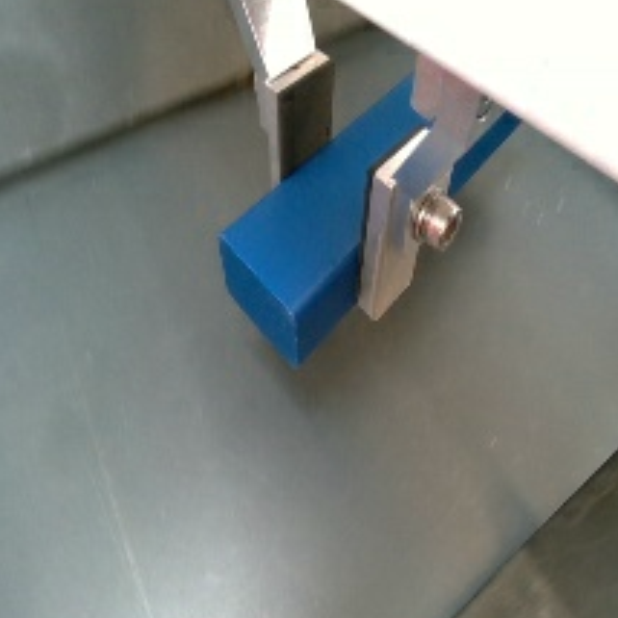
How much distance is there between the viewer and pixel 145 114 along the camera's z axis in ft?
0.731

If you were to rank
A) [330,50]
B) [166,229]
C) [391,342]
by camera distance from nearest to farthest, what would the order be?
[391,342] → [166,229] → [330,50]

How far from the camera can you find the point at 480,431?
0.512 feet

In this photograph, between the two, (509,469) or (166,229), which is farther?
(166,229)

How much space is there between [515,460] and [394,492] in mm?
43

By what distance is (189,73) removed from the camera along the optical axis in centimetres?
22.8

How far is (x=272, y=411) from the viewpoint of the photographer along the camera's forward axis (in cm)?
15.9

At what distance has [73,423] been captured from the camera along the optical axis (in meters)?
0.155

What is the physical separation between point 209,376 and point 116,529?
1.91 inches

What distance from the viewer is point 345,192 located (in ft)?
0.503

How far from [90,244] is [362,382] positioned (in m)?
0.123

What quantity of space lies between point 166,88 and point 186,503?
0.508 ft

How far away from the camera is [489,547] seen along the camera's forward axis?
0.138 meters

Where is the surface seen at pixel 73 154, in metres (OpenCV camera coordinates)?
(-0.111, -0.055, 0.215)

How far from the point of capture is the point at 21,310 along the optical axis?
177 mm

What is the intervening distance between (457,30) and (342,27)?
20.3 cm

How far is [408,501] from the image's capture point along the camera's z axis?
0.145m

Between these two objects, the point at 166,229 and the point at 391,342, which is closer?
the point at 391,342

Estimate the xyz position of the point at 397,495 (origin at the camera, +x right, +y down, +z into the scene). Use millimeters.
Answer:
(29, 46, 145)

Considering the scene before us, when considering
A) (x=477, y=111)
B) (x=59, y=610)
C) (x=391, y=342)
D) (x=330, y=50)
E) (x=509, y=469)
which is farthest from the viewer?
(x=330, y=50)

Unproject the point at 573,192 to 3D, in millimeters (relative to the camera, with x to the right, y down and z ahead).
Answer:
(124, -41, 213)

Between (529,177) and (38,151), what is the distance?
0.750 feet

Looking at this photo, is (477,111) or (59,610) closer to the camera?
(477,111)
